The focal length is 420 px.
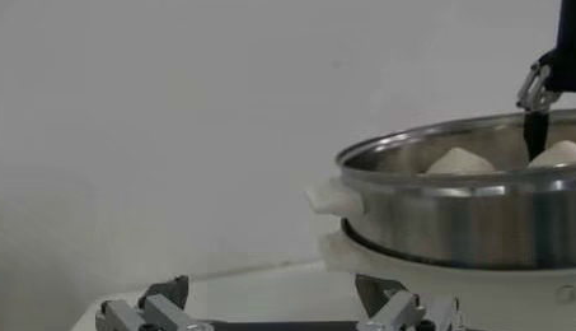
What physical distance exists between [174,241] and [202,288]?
97 mm

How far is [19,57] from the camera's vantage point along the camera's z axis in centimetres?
65.0

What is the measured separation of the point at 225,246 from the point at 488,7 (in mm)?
571

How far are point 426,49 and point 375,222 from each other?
41.8cm

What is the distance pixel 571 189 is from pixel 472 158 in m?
0.200

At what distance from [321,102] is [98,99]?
1.199 feet

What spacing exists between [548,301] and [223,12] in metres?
0.565

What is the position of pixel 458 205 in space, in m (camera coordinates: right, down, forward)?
(0.121, 0.029, 0.308)

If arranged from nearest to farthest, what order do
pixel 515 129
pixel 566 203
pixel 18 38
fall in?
pixel 566 203 → pixel 515 129 → pixel 18 38

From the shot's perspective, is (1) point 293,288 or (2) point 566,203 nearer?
(2) point 566,203

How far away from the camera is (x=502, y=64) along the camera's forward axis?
69.6 centimetres

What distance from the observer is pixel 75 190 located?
0.692 meters

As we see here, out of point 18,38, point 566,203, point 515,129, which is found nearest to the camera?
point 566,203

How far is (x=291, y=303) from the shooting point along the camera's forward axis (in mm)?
601

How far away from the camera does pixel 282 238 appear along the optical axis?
0.730 m

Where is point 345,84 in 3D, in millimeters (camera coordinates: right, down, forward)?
(90, -129, 688)

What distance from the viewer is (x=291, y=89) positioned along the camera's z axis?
68.5cm

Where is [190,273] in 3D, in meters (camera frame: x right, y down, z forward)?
(-0.176, 0.192, 0.729)

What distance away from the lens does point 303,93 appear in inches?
27.05

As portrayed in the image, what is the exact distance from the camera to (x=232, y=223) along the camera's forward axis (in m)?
0.719

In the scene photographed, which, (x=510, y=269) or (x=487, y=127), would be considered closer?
(x=510, y=269)

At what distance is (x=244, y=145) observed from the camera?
69.6cm
